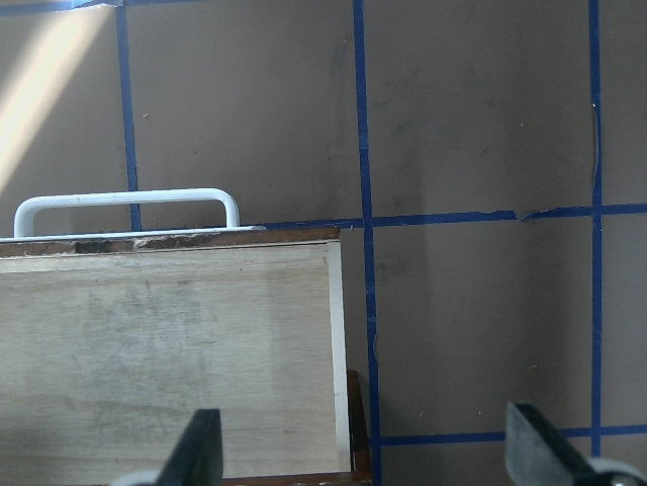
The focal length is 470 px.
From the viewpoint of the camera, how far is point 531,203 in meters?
0.485

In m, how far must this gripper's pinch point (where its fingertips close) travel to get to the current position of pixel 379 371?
0.355

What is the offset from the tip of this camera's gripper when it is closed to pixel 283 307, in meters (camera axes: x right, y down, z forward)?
(-0.046, -0.007, 0.221)

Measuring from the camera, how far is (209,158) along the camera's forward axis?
1.604ft

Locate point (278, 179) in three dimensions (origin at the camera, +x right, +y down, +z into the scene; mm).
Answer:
(-48, -68, 489)

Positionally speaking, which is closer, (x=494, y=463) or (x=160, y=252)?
(x=160, y=252)

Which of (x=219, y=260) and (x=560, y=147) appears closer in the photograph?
(x=219, y=260)

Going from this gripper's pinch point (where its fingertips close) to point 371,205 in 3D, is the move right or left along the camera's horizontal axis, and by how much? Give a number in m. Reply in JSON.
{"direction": "right", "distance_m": 0.036}

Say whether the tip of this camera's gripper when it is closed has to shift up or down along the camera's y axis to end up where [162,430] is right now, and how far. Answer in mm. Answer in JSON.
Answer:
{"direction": "down", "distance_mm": 93}

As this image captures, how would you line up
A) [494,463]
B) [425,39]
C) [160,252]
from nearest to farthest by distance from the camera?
[160,252]
[425,39]
[494,463]

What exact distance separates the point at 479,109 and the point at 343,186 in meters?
0.159

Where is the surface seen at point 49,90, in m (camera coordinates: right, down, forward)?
(-0.287, -0.160, 0.486)

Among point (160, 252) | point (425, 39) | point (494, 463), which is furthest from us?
point (494, 463)

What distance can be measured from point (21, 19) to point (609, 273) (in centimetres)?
66.4

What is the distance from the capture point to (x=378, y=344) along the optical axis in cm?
50.1

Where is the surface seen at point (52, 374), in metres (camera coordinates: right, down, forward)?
(-0.223, 0.106, 0.383)

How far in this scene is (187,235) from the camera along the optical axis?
12.49 inches

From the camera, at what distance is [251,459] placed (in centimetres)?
38.0

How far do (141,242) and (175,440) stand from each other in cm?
17.4

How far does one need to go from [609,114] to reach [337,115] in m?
0.277

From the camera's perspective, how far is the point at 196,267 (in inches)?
15.09

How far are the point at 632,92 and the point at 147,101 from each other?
1.626 ft

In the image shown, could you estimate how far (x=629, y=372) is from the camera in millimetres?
498

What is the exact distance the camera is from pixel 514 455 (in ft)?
0.455

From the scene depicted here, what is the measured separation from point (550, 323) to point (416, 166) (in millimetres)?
218

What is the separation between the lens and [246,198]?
0.492 metres
